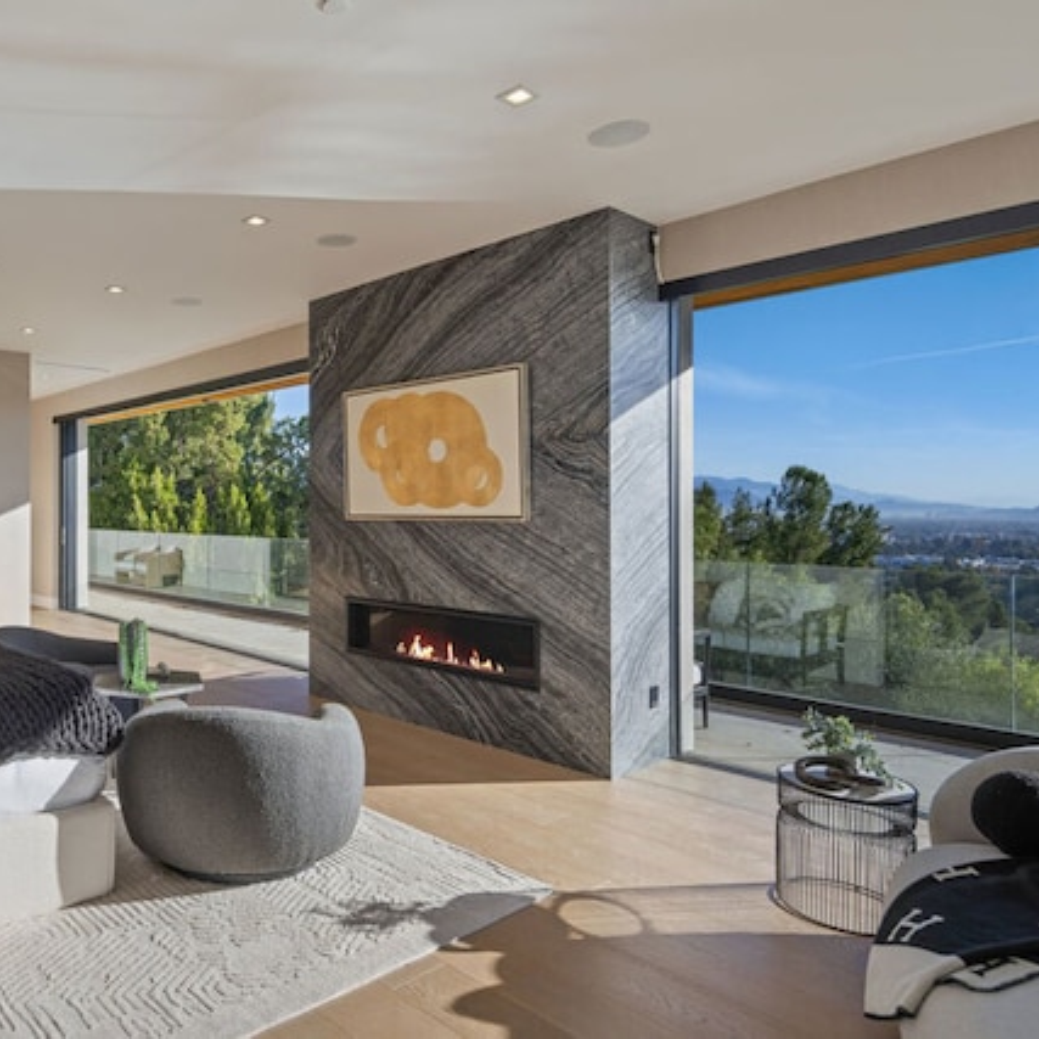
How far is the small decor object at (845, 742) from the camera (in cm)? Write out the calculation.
Edges: (799, 736), (890, 772)
Physical size ~ 31.1 cm
Size in the image = sqrt((890 - 799)**2 + (772 - 736)**2) = 98 px
Focal length ~ 860 px
Distance from the camera = focal length * physical size / size in the image = 860 * 31.1 / 98 = 272.9 cm
